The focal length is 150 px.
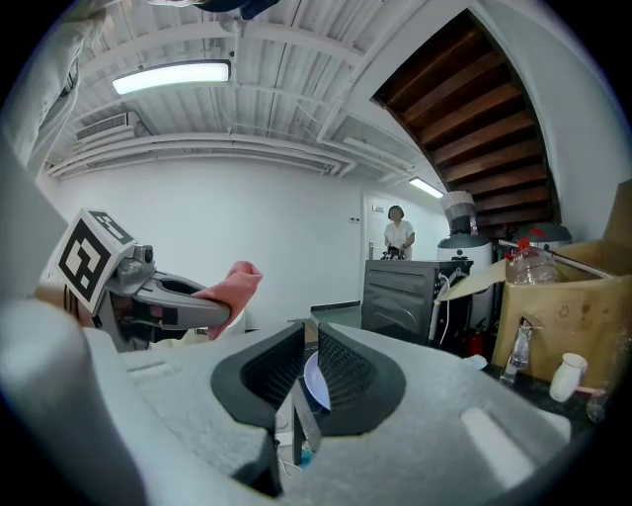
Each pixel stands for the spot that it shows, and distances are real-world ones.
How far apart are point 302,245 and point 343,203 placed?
1016 millimetres

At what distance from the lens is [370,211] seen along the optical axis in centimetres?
263.7

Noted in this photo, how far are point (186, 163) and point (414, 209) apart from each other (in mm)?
4480

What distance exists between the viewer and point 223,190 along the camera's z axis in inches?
70.68

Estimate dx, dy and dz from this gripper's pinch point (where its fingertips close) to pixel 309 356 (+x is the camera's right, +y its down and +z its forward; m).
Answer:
(-0.004, 0.265, 0.288)

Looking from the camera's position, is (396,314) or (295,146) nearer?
(396,314)

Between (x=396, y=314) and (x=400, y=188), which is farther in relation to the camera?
(x=400, y=188)

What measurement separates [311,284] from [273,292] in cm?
57.6

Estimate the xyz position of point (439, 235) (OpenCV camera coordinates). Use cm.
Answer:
(354.1, -40.3, 345.0)

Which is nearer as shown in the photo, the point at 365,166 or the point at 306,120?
the point at 306,120

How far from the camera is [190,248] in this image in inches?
64.35

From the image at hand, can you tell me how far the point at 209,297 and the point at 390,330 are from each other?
2.208 feet

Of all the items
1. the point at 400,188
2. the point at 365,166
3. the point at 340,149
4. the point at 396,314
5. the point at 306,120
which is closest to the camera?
the point at 396,314

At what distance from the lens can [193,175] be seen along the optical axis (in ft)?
5.369

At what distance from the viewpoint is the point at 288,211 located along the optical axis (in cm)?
211.5

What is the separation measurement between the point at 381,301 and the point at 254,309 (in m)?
1.698

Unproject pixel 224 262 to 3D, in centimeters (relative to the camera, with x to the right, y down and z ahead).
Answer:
(-115.5, 16.0, 179.3)

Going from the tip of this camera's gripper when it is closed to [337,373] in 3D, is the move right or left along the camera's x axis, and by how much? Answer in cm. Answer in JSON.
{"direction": "right", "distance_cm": 2.2}

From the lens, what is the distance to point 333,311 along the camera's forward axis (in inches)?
88.43

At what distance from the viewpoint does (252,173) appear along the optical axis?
6.329ft

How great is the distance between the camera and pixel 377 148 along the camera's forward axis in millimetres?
1744

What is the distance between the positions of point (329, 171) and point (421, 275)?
2.224 m

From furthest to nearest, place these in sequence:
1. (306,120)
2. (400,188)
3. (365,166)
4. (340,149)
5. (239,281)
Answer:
(400,188) → (365,166) → (340,149) → (306,120) → (239,281)

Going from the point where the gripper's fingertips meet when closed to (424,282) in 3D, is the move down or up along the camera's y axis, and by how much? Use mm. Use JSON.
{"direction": "down", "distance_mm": 99}

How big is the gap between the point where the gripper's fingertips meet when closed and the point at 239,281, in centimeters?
9.8

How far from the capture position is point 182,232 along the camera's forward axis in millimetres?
1599

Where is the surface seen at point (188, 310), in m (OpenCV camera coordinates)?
(-0.123, 0.060, 0.116)
